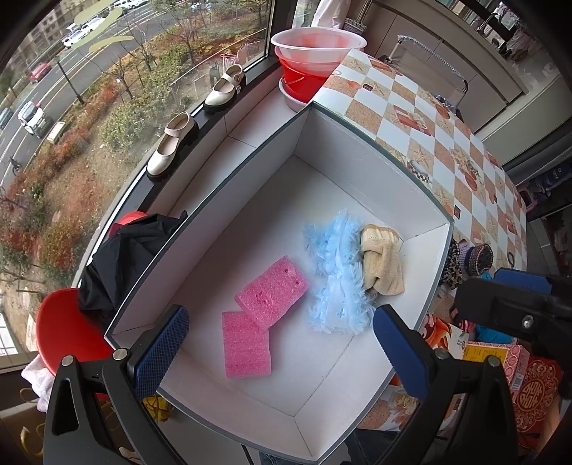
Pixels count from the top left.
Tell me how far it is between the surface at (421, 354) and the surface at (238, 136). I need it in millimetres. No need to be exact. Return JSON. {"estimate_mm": 1025}
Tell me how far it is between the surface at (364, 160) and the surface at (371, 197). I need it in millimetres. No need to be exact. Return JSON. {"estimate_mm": 59}
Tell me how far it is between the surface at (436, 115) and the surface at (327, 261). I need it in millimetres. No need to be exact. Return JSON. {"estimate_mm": 502}
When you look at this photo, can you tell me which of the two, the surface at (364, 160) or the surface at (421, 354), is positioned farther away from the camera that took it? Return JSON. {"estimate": "surface at (364, 160)"}
